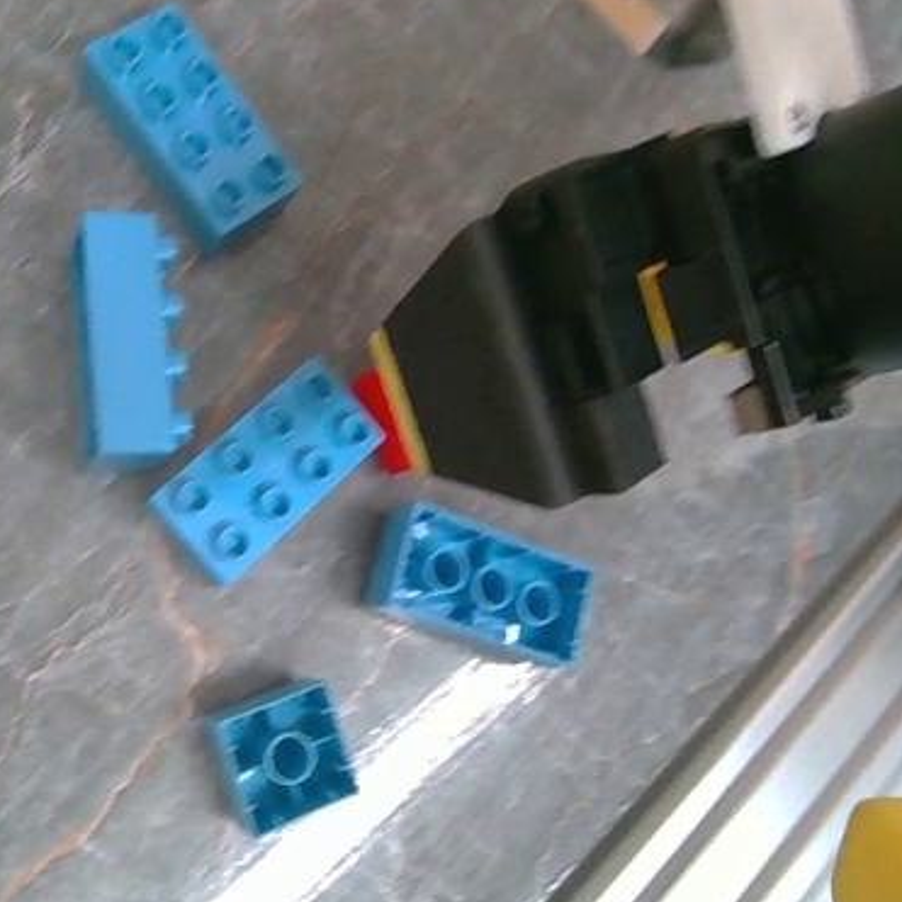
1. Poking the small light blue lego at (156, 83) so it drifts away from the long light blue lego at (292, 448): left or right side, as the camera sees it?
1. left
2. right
2
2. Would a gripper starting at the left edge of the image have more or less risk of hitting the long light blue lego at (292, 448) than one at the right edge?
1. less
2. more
2
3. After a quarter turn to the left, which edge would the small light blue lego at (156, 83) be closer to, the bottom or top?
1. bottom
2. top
1
